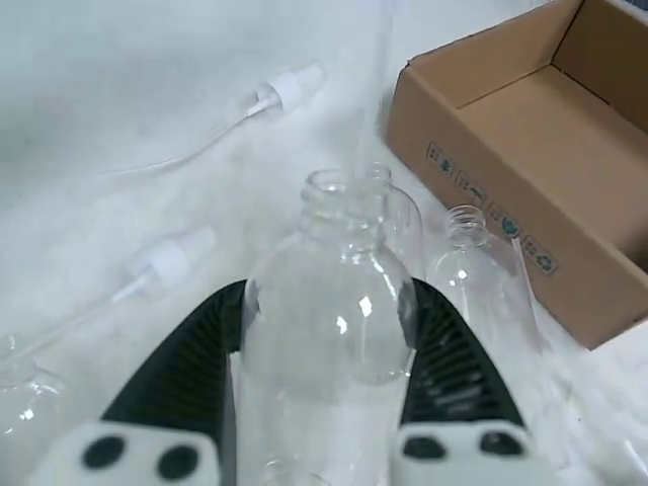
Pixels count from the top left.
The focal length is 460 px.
Depth of point (428, 23) from the viewer, in cm?

About 38.1 centimeters.

If I drew a straight line from point (486, 38) to point (504, 61), how long would it be, in cm?

About 3.7 centimeters.

What's the depth to point (543, 56), in cm?

About 32.8 centimeters.

How far off is point (504, 61) from whoever took this picture, in cm?

About 30.2 centimeters.

How far is point (541, 307) from where the picture was taken, in cm?

About 22.6 centimeters.

I want to know how far point (207, 273) is from the camera. Give it in cm.

About 22.4 centimeters.

